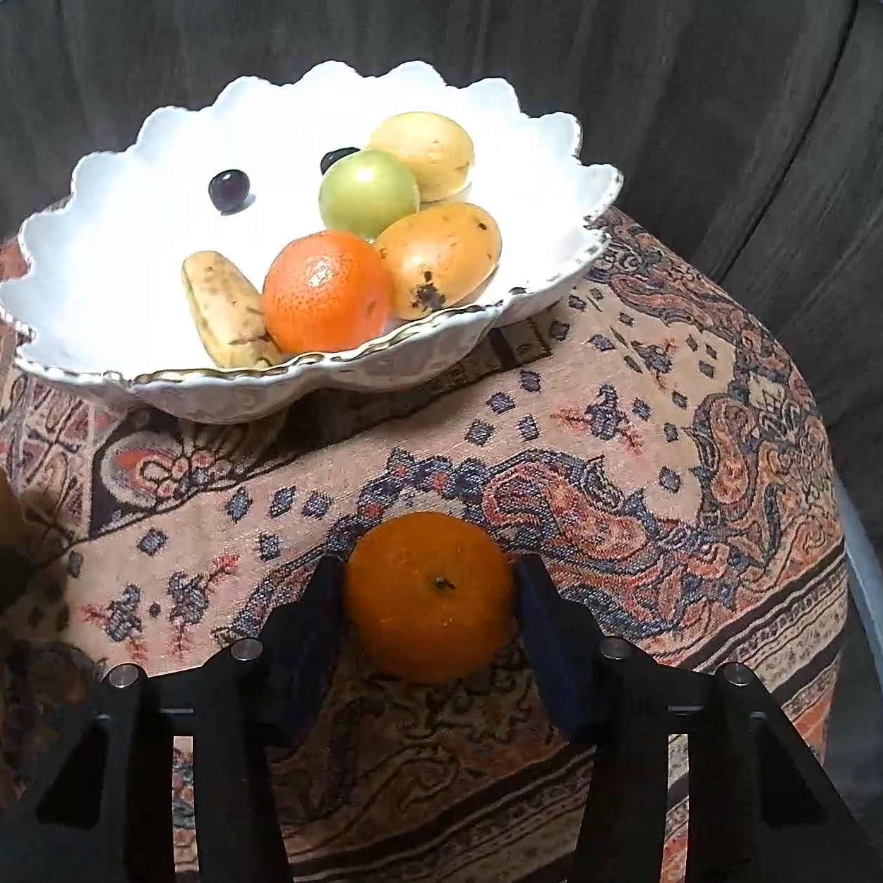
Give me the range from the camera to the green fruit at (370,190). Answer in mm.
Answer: 164 millimeters, roughly.
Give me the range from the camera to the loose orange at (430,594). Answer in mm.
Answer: 96 millimeters, roughly.
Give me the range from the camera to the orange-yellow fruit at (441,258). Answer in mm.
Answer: 145 millimeters, roughly.
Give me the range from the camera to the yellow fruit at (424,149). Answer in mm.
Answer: 177 millimeters, roughly.
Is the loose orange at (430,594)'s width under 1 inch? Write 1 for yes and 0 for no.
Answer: 0
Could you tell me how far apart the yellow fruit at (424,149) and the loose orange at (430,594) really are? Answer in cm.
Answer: Best guess: 19.8 centimeters.
